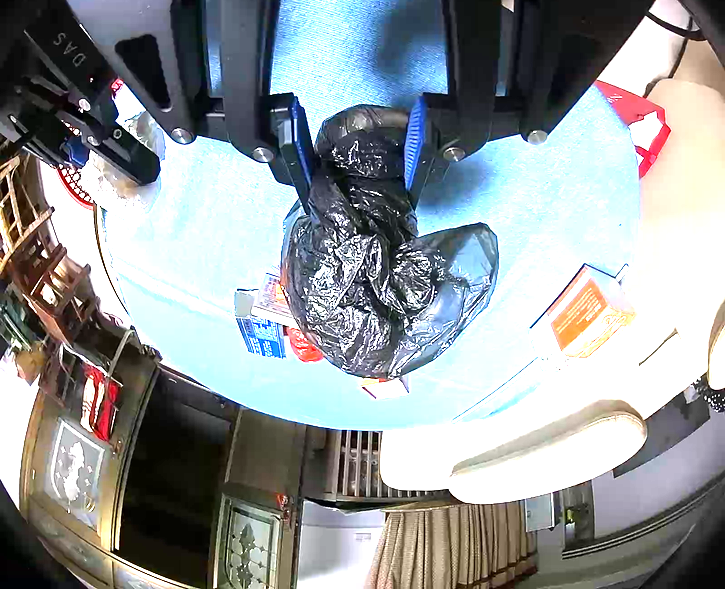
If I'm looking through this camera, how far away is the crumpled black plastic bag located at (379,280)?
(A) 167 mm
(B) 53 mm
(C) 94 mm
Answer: C
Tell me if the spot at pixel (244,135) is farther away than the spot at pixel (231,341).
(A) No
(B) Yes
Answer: A
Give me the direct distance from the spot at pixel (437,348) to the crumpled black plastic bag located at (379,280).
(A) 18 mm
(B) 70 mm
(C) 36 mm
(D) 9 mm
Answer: C
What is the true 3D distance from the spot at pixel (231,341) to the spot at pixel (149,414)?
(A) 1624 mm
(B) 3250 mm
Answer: B
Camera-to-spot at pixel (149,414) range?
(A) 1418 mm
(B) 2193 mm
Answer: B
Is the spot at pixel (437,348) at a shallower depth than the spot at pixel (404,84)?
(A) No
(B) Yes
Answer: B
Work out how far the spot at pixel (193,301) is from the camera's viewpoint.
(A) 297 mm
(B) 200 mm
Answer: A
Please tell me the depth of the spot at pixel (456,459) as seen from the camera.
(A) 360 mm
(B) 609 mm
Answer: B
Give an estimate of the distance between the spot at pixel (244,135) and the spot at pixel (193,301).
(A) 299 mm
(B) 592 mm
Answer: A
